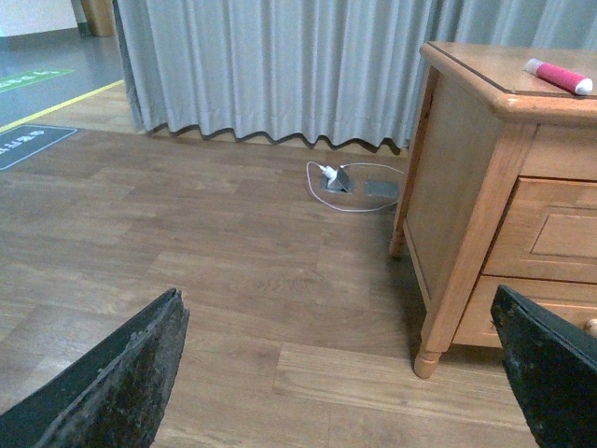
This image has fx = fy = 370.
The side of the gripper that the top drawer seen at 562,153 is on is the right.
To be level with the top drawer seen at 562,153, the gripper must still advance 32.3 cm.
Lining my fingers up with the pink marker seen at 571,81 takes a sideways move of 27.7 cm to the right.
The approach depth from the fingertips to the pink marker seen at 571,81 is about 33.2 cm.
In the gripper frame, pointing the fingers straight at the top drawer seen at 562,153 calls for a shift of 28.9 cm to the right and 6.7 cm down.
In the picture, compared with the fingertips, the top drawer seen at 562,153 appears higher.
